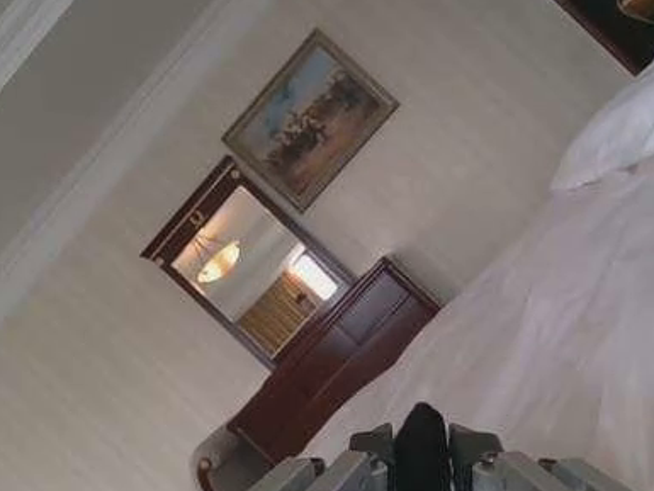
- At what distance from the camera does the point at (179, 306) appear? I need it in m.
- It's about 3.87 meters away.
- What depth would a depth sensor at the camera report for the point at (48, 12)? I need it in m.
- That's 2.87 meters.
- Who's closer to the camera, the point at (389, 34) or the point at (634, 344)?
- It looks like the point at (634, 344) is nearer.
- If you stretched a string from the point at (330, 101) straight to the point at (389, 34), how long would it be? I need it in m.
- Around 0.48 meters.
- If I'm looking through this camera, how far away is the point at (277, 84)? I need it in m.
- The depth is 3.75 meters.
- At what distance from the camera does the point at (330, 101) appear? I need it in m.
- It's about 3.70 meters away.
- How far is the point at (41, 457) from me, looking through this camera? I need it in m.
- Approximately 4.02 meters.
